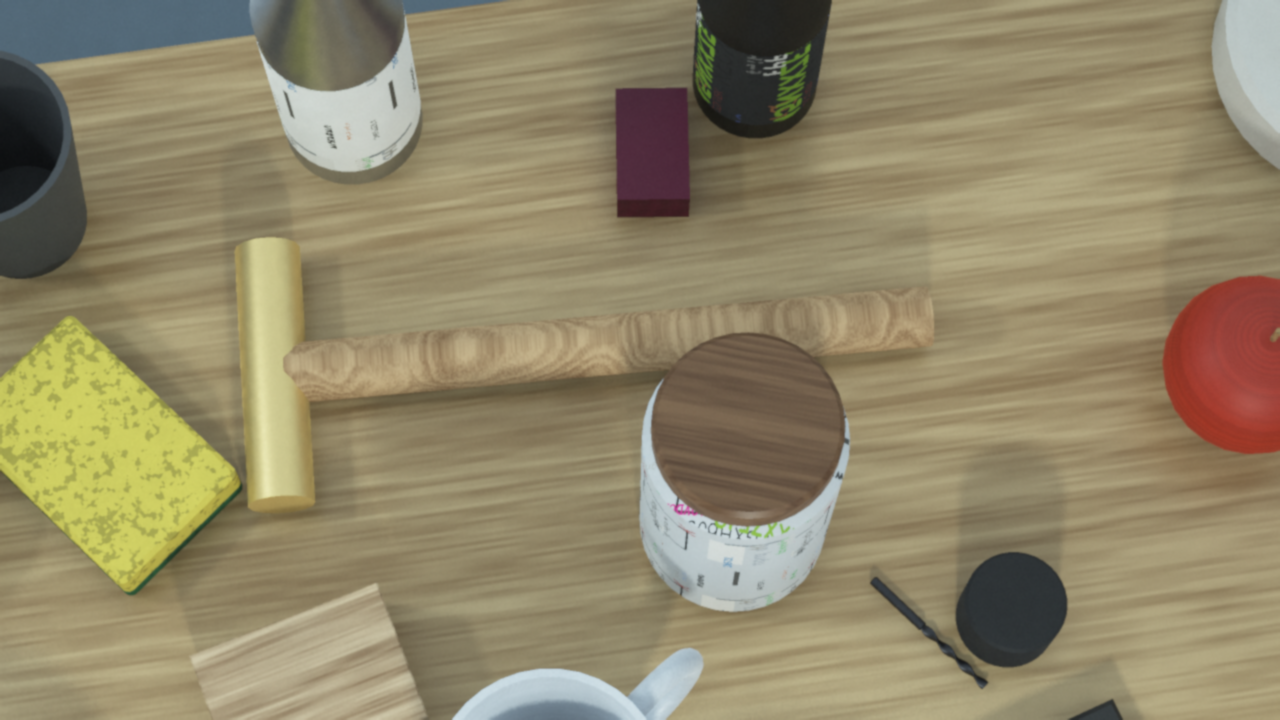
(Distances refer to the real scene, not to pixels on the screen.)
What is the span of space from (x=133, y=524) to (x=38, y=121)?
6.72 inches

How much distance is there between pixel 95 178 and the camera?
111.4 centimetres

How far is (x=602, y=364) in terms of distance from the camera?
106.9 cm

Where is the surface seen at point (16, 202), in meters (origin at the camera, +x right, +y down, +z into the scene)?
(-0.263, -0.066, 1.106)

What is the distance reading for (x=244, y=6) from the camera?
71.24 inches

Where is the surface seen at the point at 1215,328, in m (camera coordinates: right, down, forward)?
(0.226, -0.012, 1.033)

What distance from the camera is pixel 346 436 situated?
1.080 m

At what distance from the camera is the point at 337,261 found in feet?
3.620

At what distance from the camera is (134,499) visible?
104.6cm

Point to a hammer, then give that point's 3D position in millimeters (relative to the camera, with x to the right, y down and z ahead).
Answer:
[494,354], at (-59, -2, 1065)

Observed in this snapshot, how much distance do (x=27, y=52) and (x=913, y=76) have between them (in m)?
0.860

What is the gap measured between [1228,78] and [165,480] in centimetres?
47.3

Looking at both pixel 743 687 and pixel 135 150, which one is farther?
pixel 135 150

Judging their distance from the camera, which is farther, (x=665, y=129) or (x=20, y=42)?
(x=20, y=42)

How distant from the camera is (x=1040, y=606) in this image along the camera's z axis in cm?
102.8

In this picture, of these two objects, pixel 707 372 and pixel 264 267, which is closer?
pixel 707 372

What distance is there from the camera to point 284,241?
3.545ft

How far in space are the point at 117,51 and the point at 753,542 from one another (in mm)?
982
